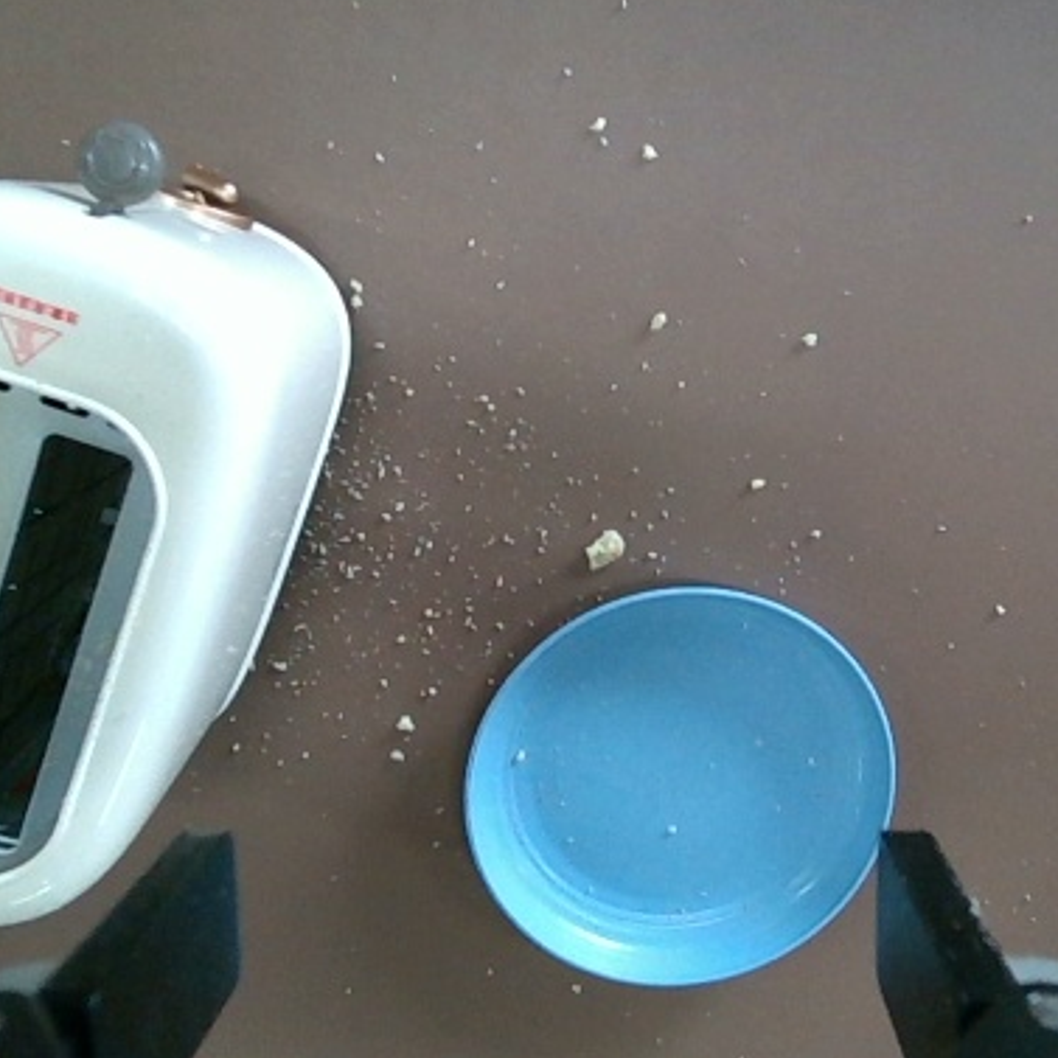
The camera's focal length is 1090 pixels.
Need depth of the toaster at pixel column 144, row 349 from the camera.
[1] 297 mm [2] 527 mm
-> 1
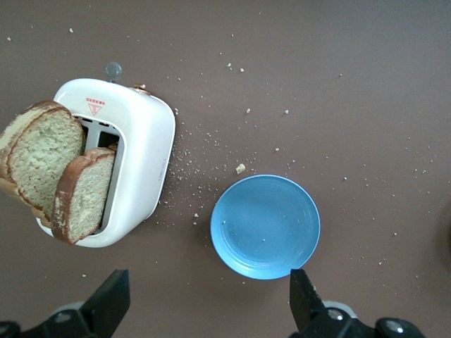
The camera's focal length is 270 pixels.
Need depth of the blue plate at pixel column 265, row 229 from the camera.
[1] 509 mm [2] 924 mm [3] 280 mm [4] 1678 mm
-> 1
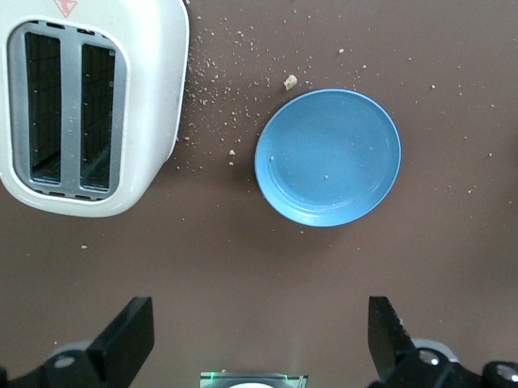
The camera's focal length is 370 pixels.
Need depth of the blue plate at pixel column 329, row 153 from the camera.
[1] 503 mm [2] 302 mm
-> 1
